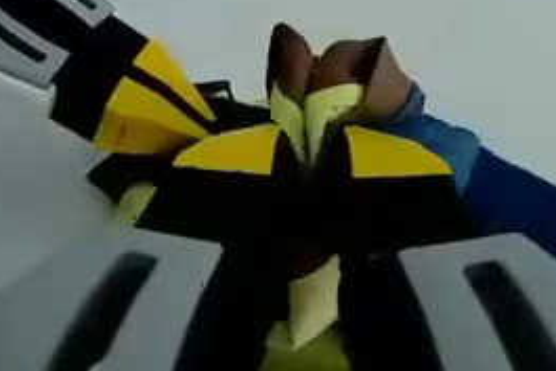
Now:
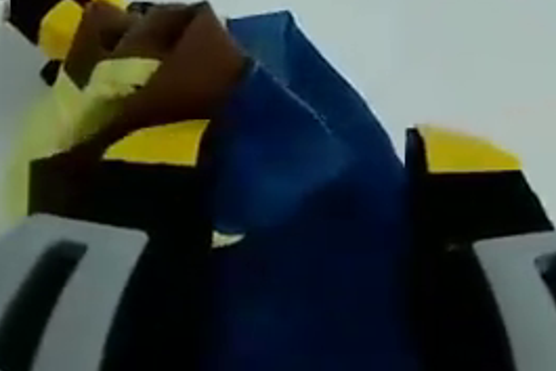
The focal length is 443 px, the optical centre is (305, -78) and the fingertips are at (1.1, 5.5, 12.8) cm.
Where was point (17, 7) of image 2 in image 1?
[61, 97]
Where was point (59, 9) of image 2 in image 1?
[120, 91]
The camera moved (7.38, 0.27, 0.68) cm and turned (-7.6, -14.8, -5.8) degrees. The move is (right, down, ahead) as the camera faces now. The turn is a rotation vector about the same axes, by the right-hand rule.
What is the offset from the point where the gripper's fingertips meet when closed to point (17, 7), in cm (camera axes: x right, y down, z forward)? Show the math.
Same point in image 1: (61, 97)
Lens distortion: too large to triangulate
Depth by eye ≈ 17.3 cm
Right of the camera ≈ -13.4 cm
Down from the camera ≈ 4.0 cm
From the fingertips = (right, down, depth) − fingertips = (-13.4, 4.0, 17.3) − (1.1, 5.5, 12.8) = (-14.5, -1.5, 4.5) cm
Is that point where the fingertips would close? no
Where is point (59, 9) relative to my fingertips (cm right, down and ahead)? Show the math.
Same point in image 1: (120, 91)
Lens distortion: significant, but it mostly cancels in the depth
Corrected for the turn = (120, 91) rotated by (7.6, 14.8, 5.8) degrees = (237, 5)
Shift in x = 237 − 59 = 178 px
Pixels from centre = 237 − 305 = -68 px
Depth = (focal length × move right − pixels from centre × move ahead) ÷ shift = (443 × 7.38 − (-68) × 0.68) ÷ 178 = (3269.34 − (-46.24)) ÷ 178 = 3315.58 ÷ 178 = 18.6 cm
Right of the camera ≈ -11.7 cm
Down from the camera ≈ 4.2 cm
From the fingertips = (right, down, depth) − fingertips = (-11.7, 4.2, 18.6) − (1.1, 5.5, 12.8) = (-12.8, -1.3, 5.8) cm
Is that point where the fingertips would close? no
